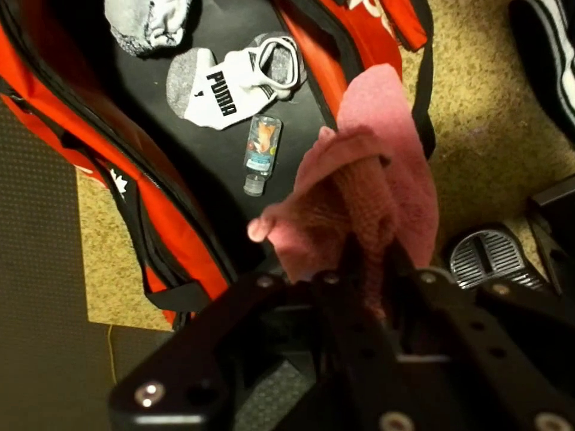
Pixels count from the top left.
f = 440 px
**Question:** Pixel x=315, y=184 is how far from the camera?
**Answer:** About 0.16 metres.

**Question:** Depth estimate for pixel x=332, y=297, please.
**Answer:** About 0.12 metres.

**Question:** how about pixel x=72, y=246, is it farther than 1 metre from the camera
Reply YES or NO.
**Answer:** YES.

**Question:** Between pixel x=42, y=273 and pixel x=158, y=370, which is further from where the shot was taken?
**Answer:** Pixel x=42, y=273.

